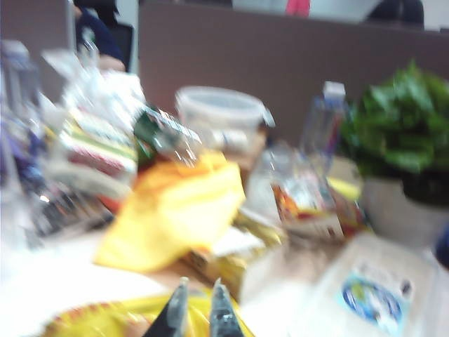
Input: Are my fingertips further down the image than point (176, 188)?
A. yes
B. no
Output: A
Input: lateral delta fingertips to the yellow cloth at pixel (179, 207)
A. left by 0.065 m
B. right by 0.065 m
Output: A
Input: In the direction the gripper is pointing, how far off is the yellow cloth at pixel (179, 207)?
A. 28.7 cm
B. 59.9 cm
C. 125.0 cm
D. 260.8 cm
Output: A
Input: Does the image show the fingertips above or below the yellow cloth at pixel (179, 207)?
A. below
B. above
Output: A
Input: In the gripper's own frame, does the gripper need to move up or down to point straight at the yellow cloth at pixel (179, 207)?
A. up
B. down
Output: B
